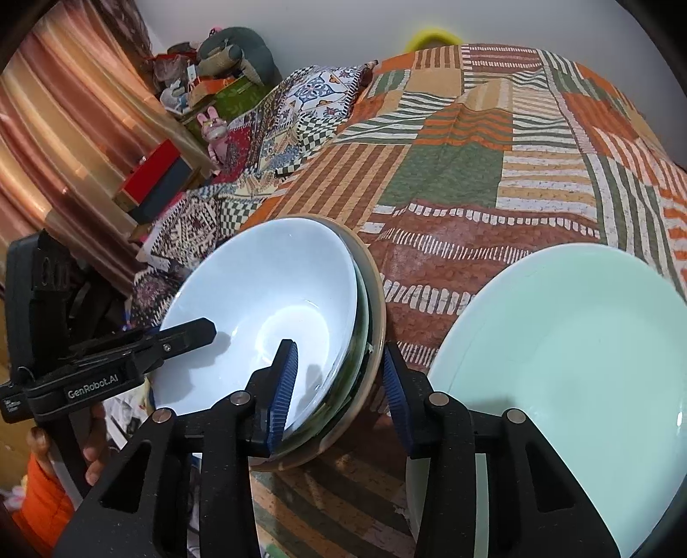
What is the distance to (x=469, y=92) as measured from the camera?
0.297 metres

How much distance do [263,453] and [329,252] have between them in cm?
10.6

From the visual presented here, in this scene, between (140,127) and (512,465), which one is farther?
(140,127)

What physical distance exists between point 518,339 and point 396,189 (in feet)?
0.568

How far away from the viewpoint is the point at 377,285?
123 millimetres

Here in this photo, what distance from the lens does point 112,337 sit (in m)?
0.151

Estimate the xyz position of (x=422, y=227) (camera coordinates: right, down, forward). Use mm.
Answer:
(63, -43, 185)

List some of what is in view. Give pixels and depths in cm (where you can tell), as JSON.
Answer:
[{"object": "pale green plate", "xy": [571, 365]}, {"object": "pink toy rabbit", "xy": [214, 129], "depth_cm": 72.0}]

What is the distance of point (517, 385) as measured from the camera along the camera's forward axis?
0.094 metres

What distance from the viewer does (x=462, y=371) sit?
100 mm

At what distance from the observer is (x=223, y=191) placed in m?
0.551

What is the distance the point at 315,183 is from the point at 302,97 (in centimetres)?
42.2

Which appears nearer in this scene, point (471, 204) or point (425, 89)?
point (471, 204)

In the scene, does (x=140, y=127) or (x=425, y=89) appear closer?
(x=425, y=89)

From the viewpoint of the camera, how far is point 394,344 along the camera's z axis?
0.360ft

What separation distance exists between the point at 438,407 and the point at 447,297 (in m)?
0.090

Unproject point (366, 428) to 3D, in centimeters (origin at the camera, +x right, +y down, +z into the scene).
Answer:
(1.6, 7.7, 12.7)

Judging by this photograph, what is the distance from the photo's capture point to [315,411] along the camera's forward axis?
98 mm
